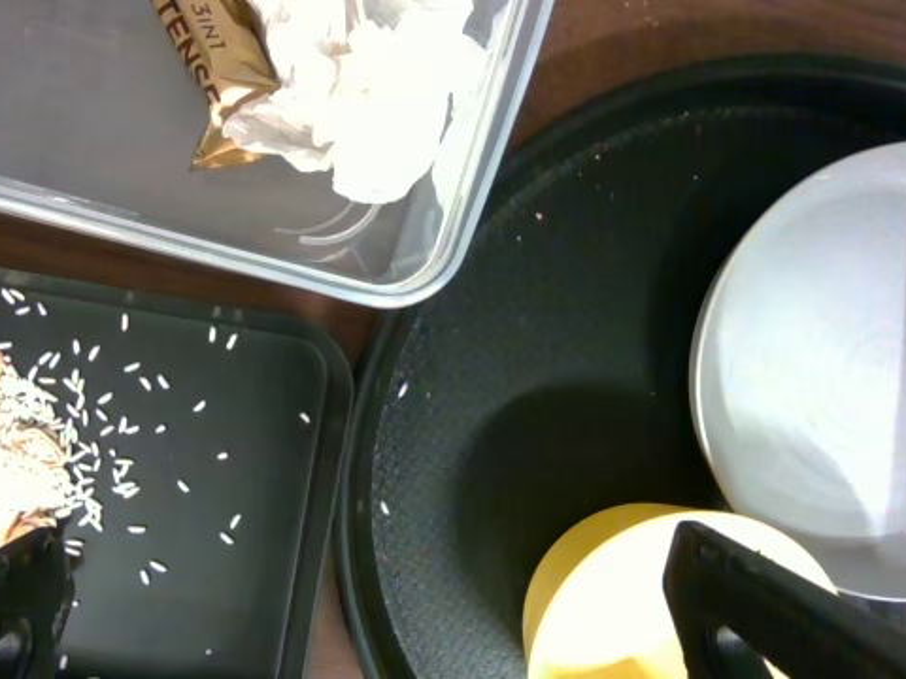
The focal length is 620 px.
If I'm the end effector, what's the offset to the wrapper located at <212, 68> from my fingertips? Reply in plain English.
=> Should be 5.5cm left, 6.4cm up and 16.0cm forward.
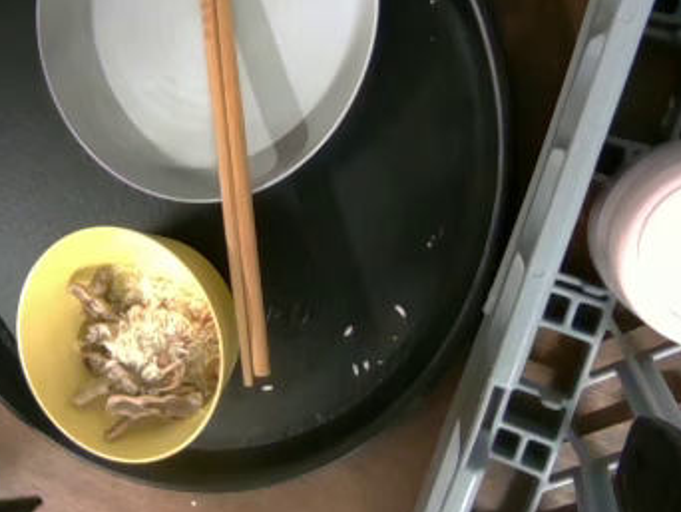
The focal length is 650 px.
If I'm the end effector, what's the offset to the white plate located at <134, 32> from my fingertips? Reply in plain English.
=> Should be 9.0cm left, 1.4cm up and 28.4cm forward.
